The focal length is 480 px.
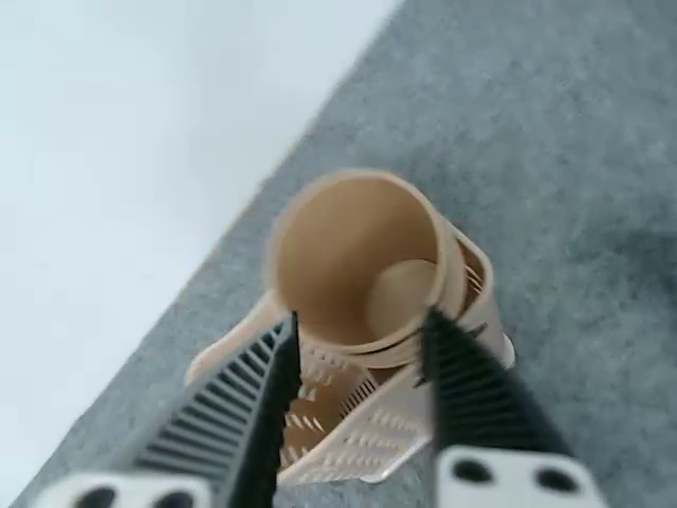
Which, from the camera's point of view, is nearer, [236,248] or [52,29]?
[52,29]

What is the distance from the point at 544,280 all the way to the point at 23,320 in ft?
1.398

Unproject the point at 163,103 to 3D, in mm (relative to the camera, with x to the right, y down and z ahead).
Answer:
(-143, -127, 394)

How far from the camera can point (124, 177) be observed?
40.7 cm

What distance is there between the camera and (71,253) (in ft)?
1.350

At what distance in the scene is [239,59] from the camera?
0.422m

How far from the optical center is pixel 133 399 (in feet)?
1.502

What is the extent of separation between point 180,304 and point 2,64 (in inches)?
9.78

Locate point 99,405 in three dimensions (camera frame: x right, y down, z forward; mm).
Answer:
(-233, 145, 471)

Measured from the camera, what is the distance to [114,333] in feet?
1.604

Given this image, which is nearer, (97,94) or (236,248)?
(97,94)

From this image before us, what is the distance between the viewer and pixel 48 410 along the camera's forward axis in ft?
1.590

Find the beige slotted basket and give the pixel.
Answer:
[349, 445]

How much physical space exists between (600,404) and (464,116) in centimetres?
24.0

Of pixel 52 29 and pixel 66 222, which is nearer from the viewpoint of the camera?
pixel 52 29

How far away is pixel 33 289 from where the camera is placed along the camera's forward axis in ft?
1.329

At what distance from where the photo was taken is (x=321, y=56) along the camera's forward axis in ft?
1.569

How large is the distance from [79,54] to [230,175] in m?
0.175
